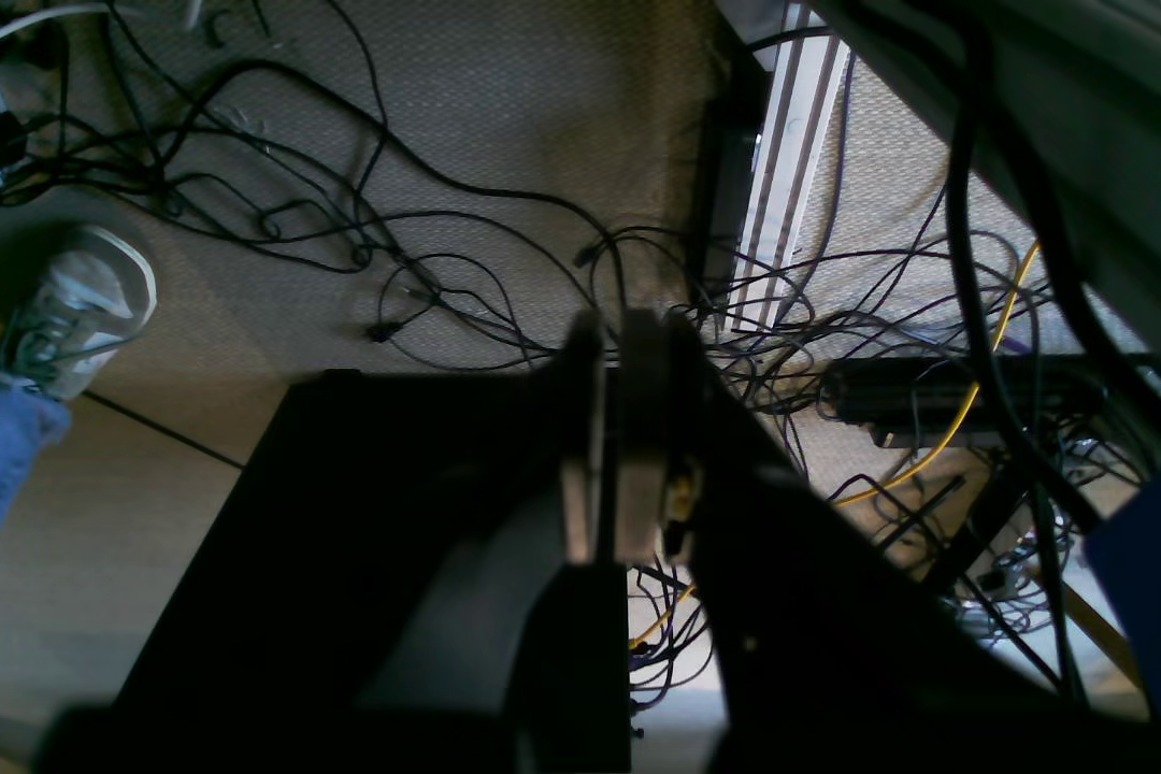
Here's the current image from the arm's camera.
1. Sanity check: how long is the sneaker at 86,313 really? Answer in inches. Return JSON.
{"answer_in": 9}
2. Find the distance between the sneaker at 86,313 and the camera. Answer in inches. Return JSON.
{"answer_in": 28}
